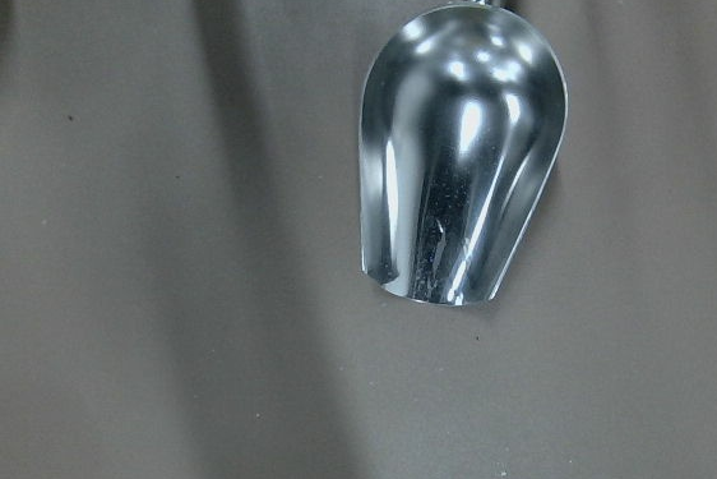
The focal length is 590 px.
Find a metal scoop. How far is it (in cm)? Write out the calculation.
Location: (458, 161)
Edge pixels: (360, 144), (560, 144)
Size in the image = 560 - 360 = 200 px
Physical size ≈ 10.0 cm
Distance = focal length * physical size / size in the image = 590 * 10.0 / 200 = 29.5 cm
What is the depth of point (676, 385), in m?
0.328
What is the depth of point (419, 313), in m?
0.325
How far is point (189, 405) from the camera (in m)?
0.331
